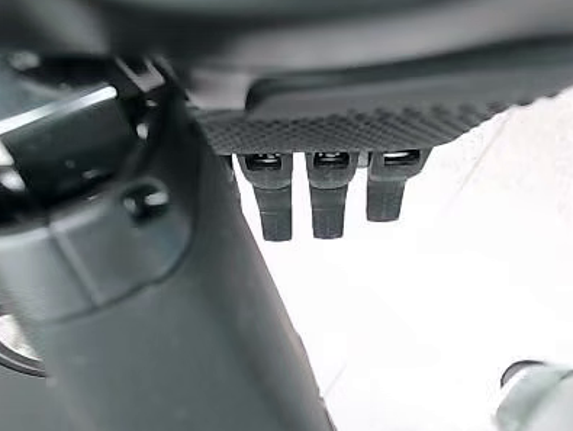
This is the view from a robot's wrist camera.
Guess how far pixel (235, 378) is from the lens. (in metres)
0.060 m
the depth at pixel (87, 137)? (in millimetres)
53 mm
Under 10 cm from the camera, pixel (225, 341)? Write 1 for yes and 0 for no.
1
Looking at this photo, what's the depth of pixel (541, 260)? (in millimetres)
455 mm
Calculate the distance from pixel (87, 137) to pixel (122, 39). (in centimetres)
1.1 cm
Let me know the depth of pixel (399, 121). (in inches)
3.1 in
